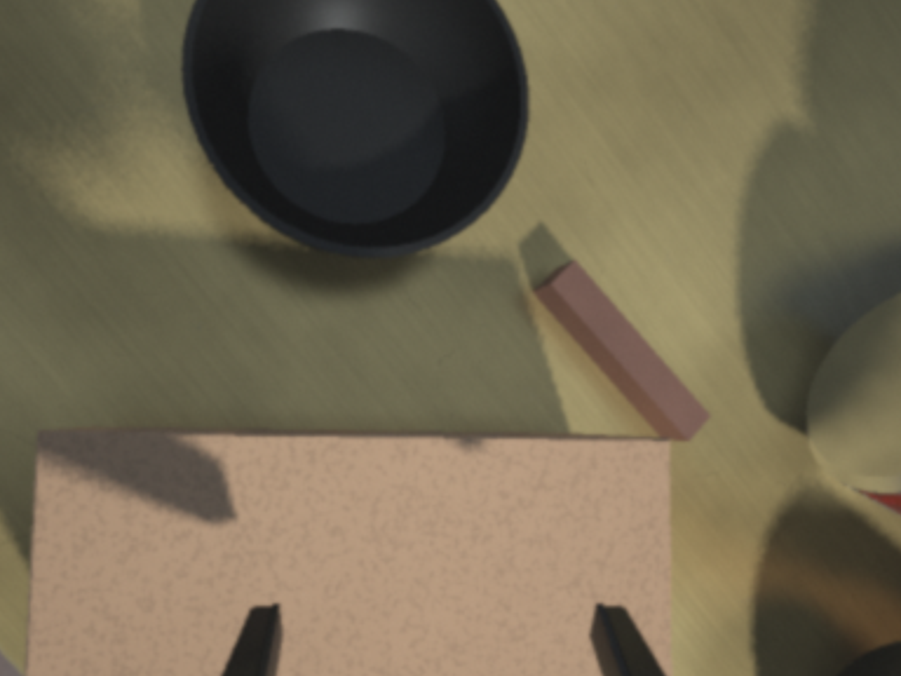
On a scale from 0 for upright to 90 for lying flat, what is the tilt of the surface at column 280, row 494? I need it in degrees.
90°.
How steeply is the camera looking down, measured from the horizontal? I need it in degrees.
71°.
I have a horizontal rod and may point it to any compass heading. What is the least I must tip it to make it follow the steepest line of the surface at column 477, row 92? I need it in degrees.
58°.
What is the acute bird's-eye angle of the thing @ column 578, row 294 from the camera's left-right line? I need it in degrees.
46°.
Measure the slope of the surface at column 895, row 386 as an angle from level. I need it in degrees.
90°.
